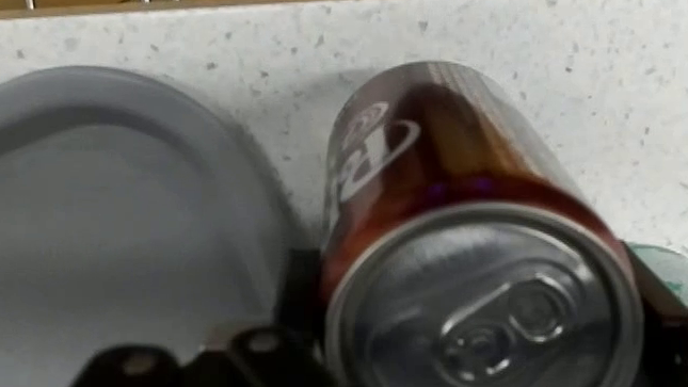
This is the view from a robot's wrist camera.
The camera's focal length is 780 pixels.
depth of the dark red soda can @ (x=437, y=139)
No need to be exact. ~157 mm
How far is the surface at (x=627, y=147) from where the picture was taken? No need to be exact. ~251 mm
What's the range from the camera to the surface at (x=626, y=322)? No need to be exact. ~138 mm
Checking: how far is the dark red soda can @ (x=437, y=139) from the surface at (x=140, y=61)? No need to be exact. ~118 mm
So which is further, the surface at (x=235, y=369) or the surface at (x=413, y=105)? the surface at (x=413, y=105)
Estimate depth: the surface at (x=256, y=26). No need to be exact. ~235 mm
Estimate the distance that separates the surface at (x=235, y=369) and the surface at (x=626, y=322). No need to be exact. ~70 mm
